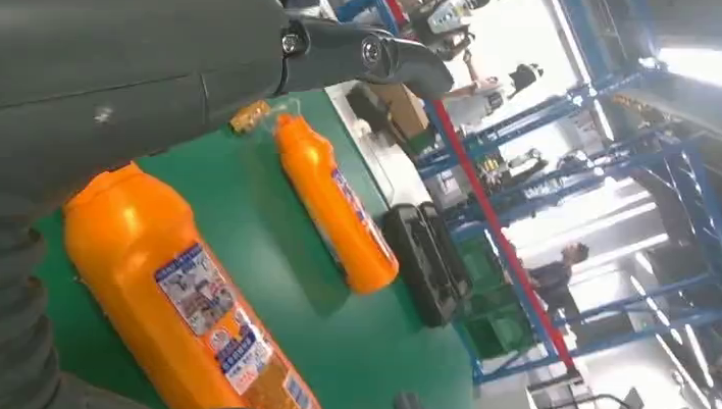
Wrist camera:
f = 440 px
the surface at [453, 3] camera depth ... 3.213 m
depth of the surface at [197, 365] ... 0.266 m
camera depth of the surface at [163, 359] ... 0.261 m
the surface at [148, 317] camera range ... 0.259 m
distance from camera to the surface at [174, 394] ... 0.265 m
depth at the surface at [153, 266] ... 0.263 m
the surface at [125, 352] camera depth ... 0.283 m
